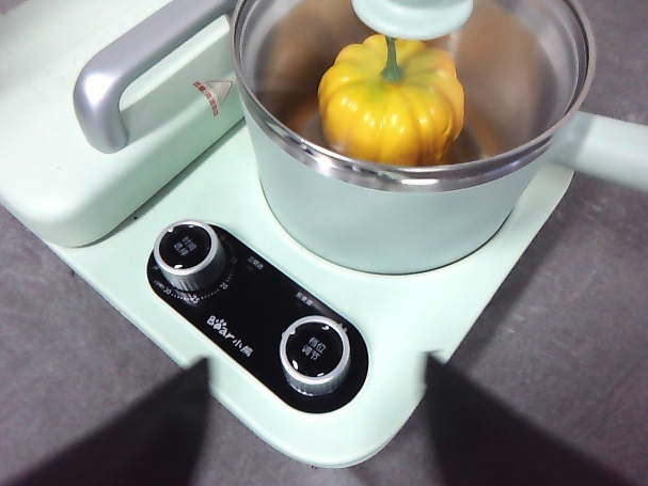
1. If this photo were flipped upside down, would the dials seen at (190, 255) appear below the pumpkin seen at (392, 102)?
no
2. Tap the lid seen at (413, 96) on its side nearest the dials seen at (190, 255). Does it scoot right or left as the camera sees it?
right
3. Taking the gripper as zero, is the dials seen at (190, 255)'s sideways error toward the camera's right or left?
left
